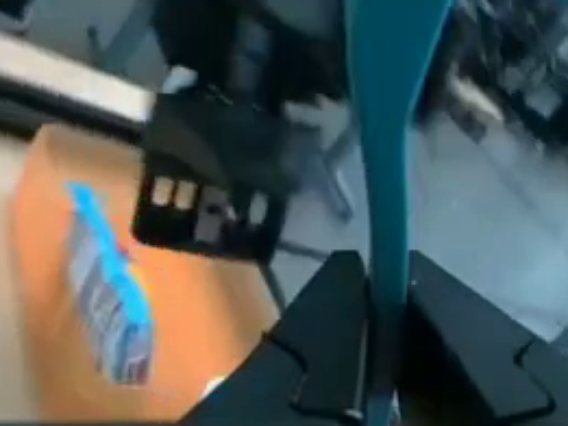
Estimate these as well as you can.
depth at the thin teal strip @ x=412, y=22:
75 mm.
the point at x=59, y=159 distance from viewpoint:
610 mm.
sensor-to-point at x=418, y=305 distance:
84 mm.
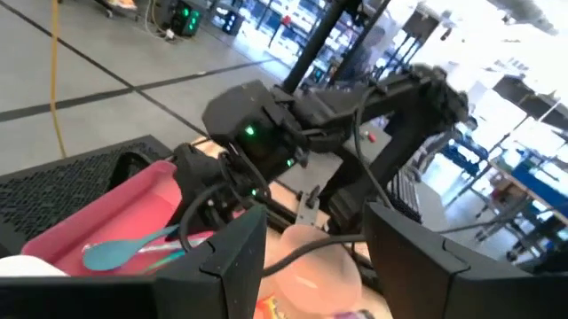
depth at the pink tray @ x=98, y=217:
385 mm.
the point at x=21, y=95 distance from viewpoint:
1731 mm.
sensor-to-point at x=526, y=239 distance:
4115 mm.
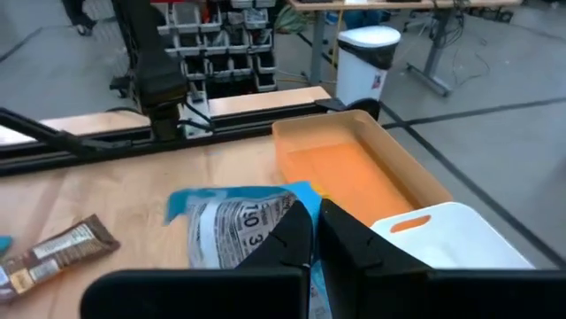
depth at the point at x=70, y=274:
351 mm.
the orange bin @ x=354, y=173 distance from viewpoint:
503 mm.
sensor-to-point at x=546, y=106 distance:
2484 mm.
